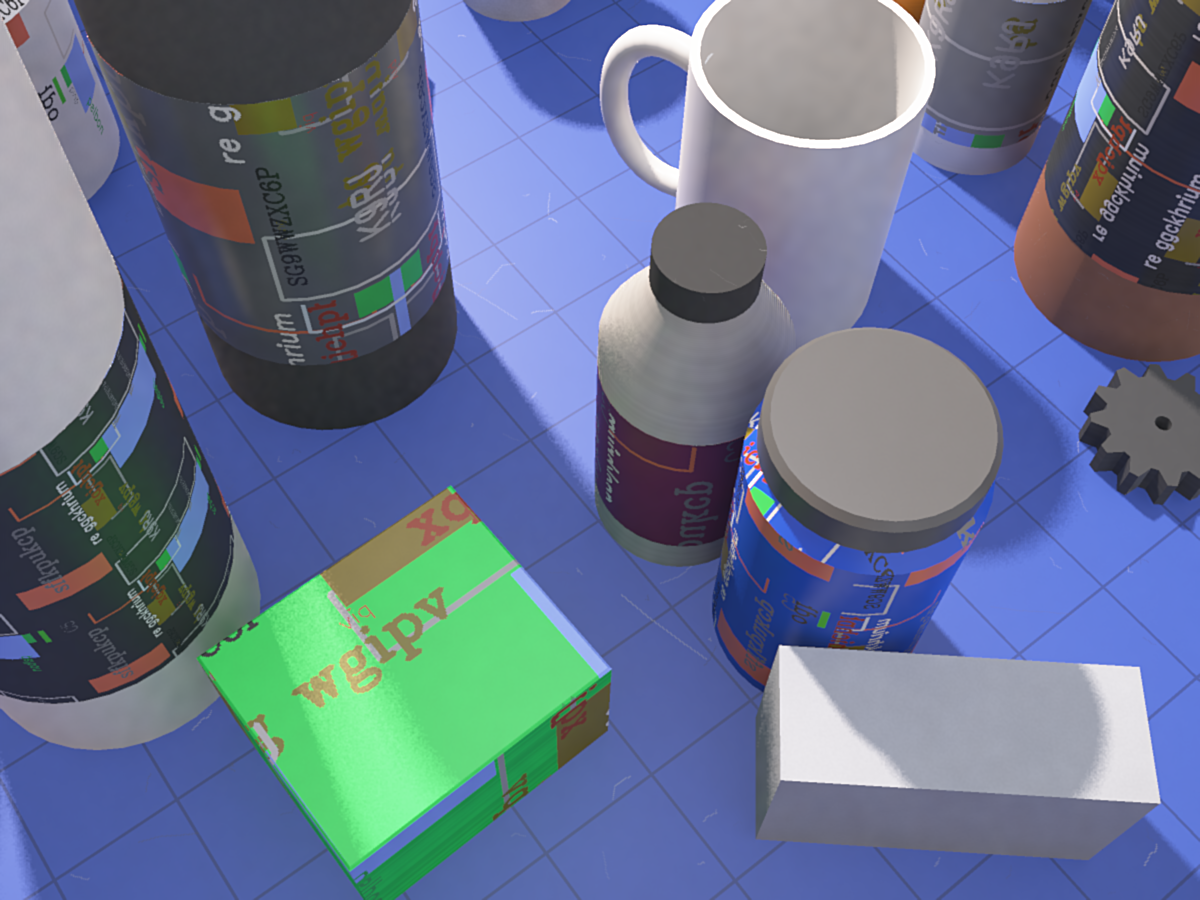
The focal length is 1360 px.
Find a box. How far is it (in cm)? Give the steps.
Position in the image: (412, 693)
Edge pixels: (283, 787), (548, 597)
Size in the image = √((548 − 283)² + (787 − 597)²) = 326 px
Real size ≈ 8.7 cm
Distance from the camera = focal length × real size ÷ size in the image = 1360 × 8.7 ÷ 326 = 36.3 cm
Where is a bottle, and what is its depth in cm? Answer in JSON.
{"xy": [684, 383], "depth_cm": 36.6}
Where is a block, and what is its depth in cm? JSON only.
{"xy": [951, 753], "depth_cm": 35.8}
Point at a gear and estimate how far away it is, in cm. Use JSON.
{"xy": [1146, 433], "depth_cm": 46.2}
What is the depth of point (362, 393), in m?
0.459
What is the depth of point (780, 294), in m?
0.462
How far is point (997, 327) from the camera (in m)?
0.501
